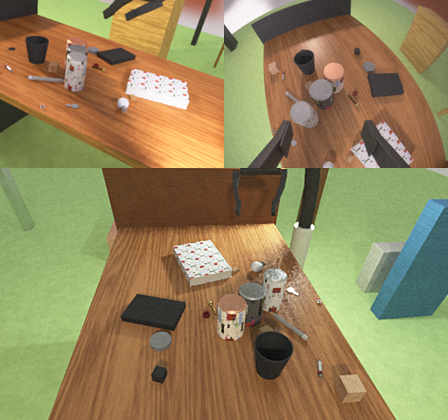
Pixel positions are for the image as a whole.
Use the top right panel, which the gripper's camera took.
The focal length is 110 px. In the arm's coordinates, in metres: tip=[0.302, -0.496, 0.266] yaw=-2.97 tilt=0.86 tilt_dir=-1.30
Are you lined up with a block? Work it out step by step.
Block: pixel (349, 158)
Where the gripper would land if lowered straight down: (332, 134)
Offset right in the picture: about 0.058 m
Offset up in the picture: about -0.093 m
Picture right, in the arm's axes = (cos(yaw), sin(yaw)) = (cos(-2.97), sin(-2.97)) = (-0.985, -0.171)
Picture up, in the arm's axes = (-sin(yaw), cos(yaw)) = (0.171, -0.985)
Move = offset right * picture right + offset up * picture up = 0.058 * (-0.985, -0.171) + (-0.093) * (0.171, -0.985) = (-0.073, 0.082) m
Target = tip + move = (0.302, -0.496) + (-0.073, 0.082) = (0.229, -0.414) m
Distance to move = sqrt((-0.073)^2 + 0.082^2) = 0.110 m
Lined up (within 0.02 m)? 0.110 >= 0.02, so no
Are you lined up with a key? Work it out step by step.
Key: pixel (293, 142)
Where the gripper would land if lowered straight down: (332, 134)
Offset right in the picture: about -0.145 m
Offset up in the picture: about -0.038 m
Picture right, in the arm's axes = (cos(yaw), sin(yaw)) = (cos(-2.97), sin(-2.97)) = (-0.985, -0.171)
Picture up, in the arm's axes = (-sin(yaw), cos(yaw)) = (0.171, -0.985)
Move = offset right * picture right + offset up * picture up = -0.145 * (-0.985, -0.171) + (-0.038) * (0.171, -0.985) = (0.136, 0.062) m
Target = tip + move = (0.302, -0.496) + (0.136, 0.062) = (0.438, -0.434) m
Distance to move = sqrt(0.136^2 + 0.062^2) = 0.149 m
Lined up (within 0.02 m)? 0.149 >= 0.02, so no
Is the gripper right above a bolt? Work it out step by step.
Bolt: pixel (353, 101)
Where the gripper would land if lowered straight down: (332, 134)
Offset right in the picture: about 0.083 m
Offset up in the picture: about 0.120 m
Picture right, in the arm's axes = (cos(yaw), sin(yaw)) = (cos(-2.97), sin(-2.97)) = (-0.985, -0.171)
Picture up, in the arm's axes = (-sin(yaw), cos(yaw)) = (0.171, -0.985)
Move = offset right * picture right + offset up * picture up = 0.083 * (-0.985, -0.171) + 0.120 * (0.171, -0.985) = (-0.061, -0.132) m
Target = tip + move = (0.302, -0.496) + (-0.061, -0.132) = (0.241, -0.628) m
Distance to move = sqrt((-0.061)^2 + (-0.132)^2) = 0.145 m
Lined up (within 0.02 m)? 0.145 >= 0.02, so no
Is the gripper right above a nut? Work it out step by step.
Nut: pixel (355, 94)
Where the gripper would land if lowered straight down: (332, 134)
Offset right in the picture: about 0.092 m
Offset up in the picture: about 0.144 m
Picture right, in the arm's axes = (cos(yaw), sin(yaw)) = (cos(-2.97), sin(-2.97)) = (-0.985, -0.171)
Picture up, in the arm's axes = (-sin(yaw), cos(yaw)) = (0.171, -0.985)
Move = offset right * picture right + offset up * picture up = 0.092 * (-0.985, -0.171) + 0.144 * (0.171, -0.985) = (-0.066, -0.158) m
Target = tip + move = (0.302, -0.496) + (-0.066, -0.158) = (0.236, -0.654) m
Distance to move = sqrt((-0.066)^2 + (-0.158)^2) = 0.171 m
Lined up (within 0.02 m)? 0.171 >= 0.02, so no
